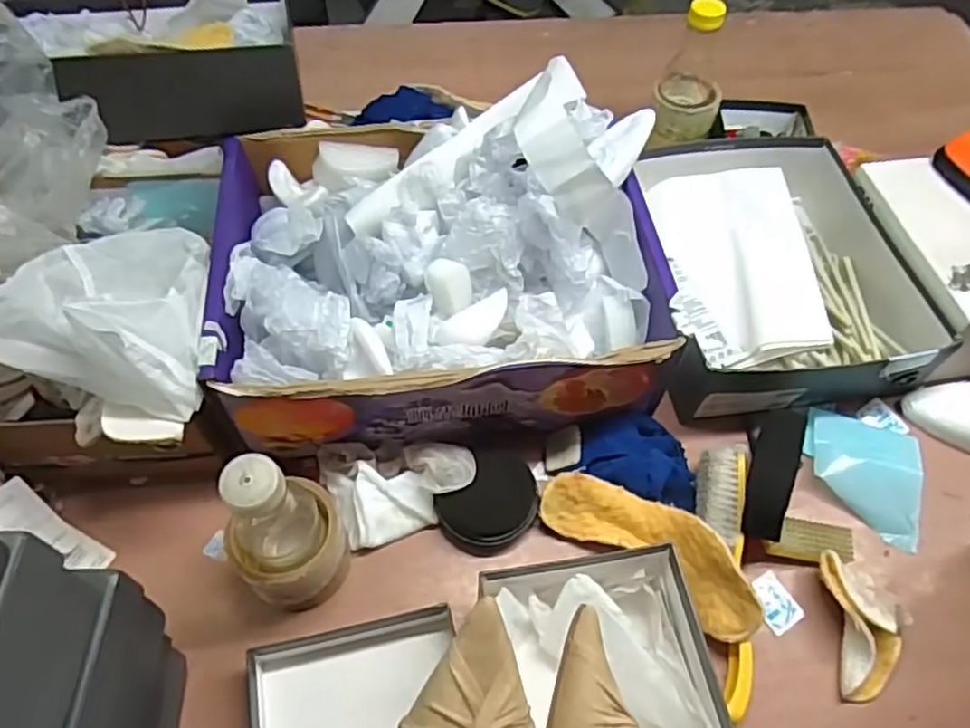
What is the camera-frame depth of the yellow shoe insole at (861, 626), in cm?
57.2
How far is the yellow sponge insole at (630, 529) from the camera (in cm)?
59.7
